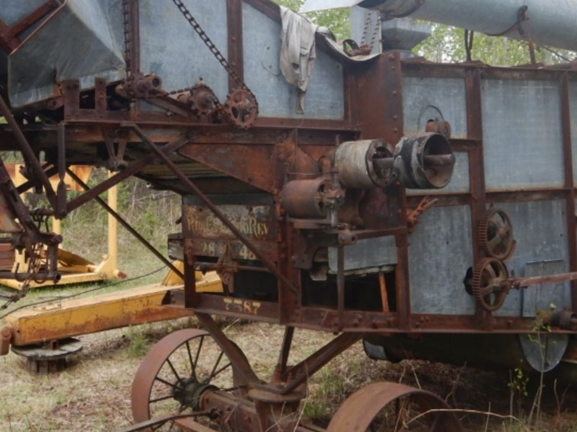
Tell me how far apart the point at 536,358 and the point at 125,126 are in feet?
11.5

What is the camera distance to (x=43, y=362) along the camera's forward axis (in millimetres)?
7168

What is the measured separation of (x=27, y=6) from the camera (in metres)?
3.32

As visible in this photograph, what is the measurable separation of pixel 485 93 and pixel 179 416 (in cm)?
299

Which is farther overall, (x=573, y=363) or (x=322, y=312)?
(x=573, y=363)

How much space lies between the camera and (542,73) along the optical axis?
5826 millimetres

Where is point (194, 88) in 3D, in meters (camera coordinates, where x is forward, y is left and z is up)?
(3.96, 0.49, 0.66)

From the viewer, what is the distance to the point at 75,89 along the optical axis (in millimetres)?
3522

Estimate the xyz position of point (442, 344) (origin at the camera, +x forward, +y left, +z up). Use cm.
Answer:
(613, -117, -97)

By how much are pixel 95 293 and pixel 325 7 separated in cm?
573

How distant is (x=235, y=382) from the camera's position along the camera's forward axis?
5.46 m

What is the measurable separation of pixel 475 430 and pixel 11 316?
4.08m

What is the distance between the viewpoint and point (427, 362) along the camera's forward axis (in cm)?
758

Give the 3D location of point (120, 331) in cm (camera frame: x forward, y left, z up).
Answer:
(869, 189, -129)

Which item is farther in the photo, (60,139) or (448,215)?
(448,215)

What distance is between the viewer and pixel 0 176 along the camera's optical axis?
3.40m

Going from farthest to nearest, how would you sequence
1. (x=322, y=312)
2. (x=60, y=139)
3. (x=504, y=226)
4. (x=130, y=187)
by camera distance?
(x=130, y=187) → (x=504, y=226) → (x=322, y=312) → (x=60, y=139)

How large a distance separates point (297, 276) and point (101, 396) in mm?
2588

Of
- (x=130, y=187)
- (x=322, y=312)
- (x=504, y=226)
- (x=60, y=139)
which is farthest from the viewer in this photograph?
(x=130, y=187)

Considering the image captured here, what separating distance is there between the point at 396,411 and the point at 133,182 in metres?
13.5

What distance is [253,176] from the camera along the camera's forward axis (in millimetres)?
4397

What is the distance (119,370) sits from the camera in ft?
23.8

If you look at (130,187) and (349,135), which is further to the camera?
(130,187)
